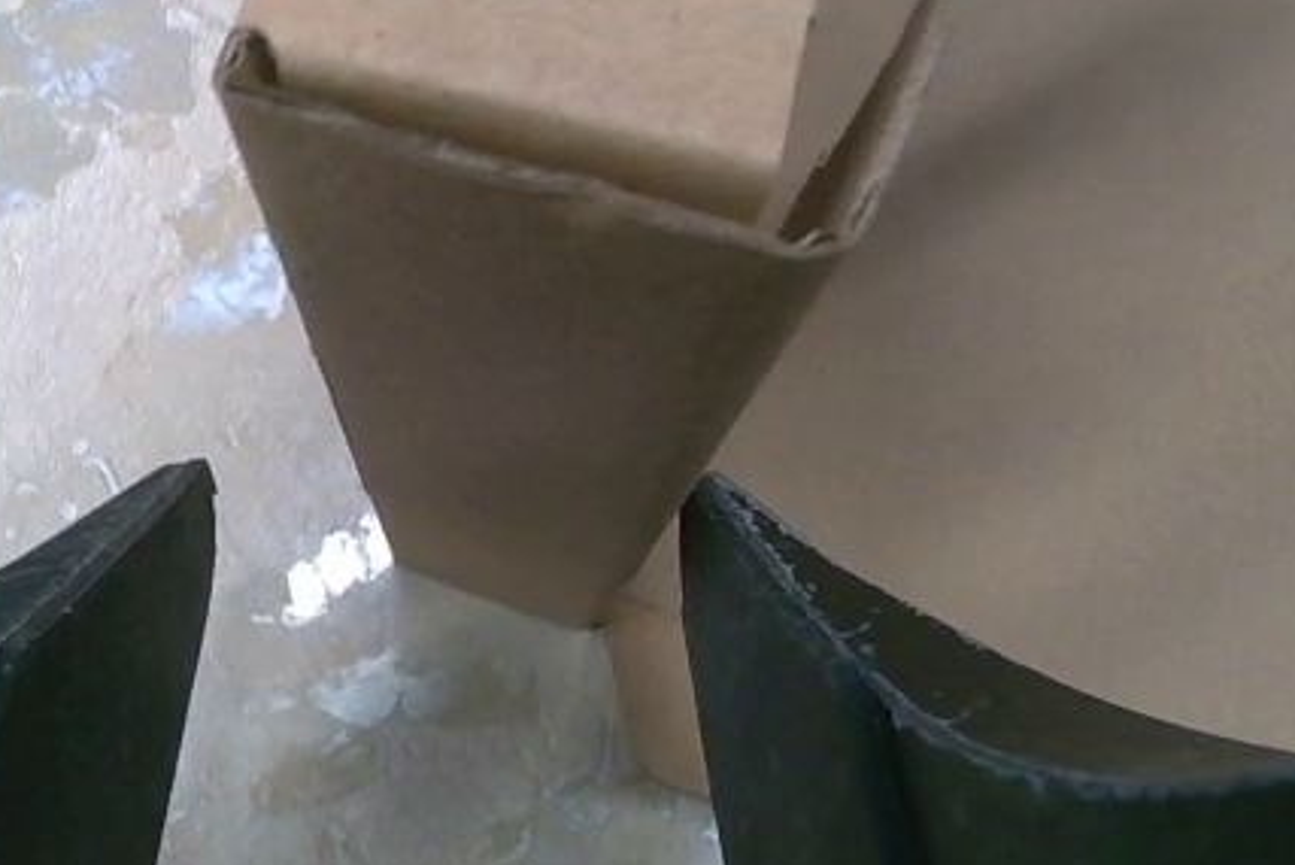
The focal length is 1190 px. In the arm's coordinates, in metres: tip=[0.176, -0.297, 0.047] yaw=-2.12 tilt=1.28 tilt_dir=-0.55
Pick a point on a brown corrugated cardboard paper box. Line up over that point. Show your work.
Brown corrugated cardboard paper box: pixel (1108, 408)
Where the gripper would land: (445, 505)
Offset right in the image ≈ 0.108 m
Offset up in the image ≈ 0.027 m
Image right, in the arm's axes = (cos(yaw), sin(yaw)) = (cos(-2.12), sin(-2.12)) = (-0.522, -0.853)
Image up, in the arm's axes = (-sin(yaw), cos(yaw)) = (0.853, -0.522)
Move = offset right · image right + offset up · image up = 0.108 · (-0.522, -0.853) + 0.027 · (0.853, -0.522) = (-0.033, -0.106) m
Target = tip + move = (0.176, -0.297) + (-0.033, -0.106) = (0.143, -0.403) m
Length of the move = √((-0.033)² + (-0.106)²) = 0.111 m
Lined up before moving (within 0.02 m)? 0.111 ≥ 0.02, so no
